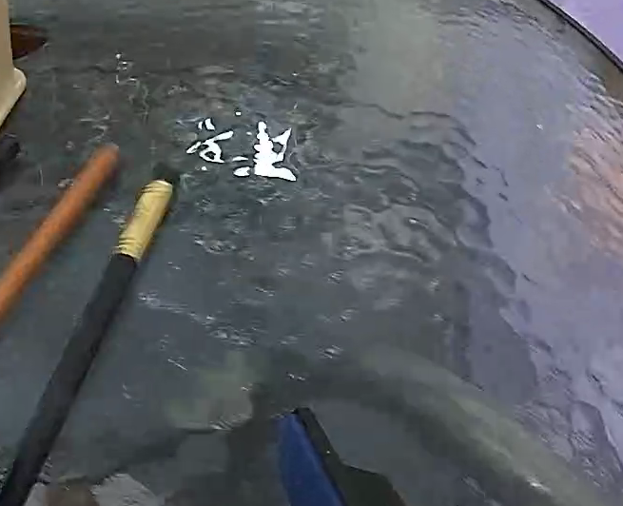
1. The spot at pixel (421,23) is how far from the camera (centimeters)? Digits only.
32.1
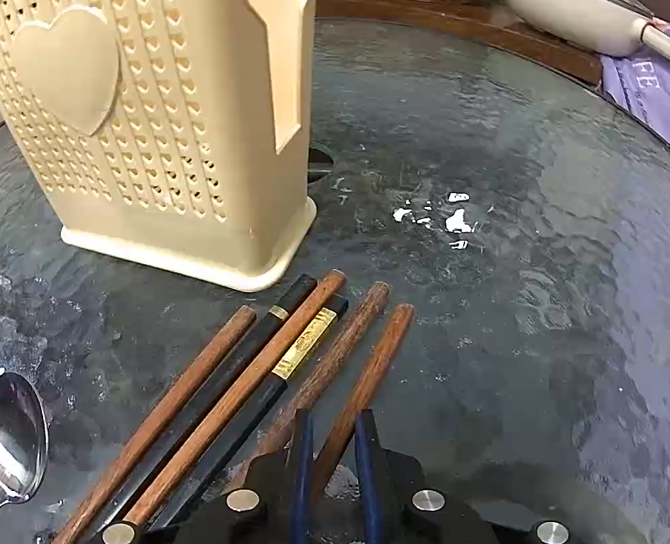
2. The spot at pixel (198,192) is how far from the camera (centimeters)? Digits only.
13.7
